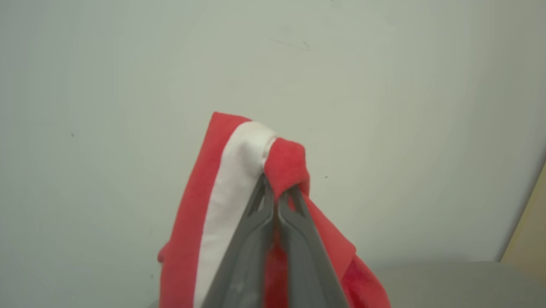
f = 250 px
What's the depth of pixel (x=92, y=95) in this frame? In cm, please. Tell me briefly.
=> Pixel (x=92, y=95) lies at roughly 47.9 cm from the camera.
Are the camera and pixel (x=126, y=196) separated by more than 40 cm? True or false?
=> True.
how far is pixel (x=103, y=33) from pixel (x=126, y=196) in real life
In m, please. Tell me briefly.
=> A straight line from pixel (x=126, y=196) to pixel (x=103, y=33) would be 0.321 m long.
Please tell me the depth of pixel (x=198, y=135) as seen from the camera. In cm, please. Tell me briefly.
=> The range from the camera to pixel (x=198, y=135) is 53.0 cm.
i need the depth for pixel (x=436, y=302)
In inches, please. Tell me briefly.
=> Seen from the camera, pixel (x=436, y=302) lies at a depth of 18.4 in.
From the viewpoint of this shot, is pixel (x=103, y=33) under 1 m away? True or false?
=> True.
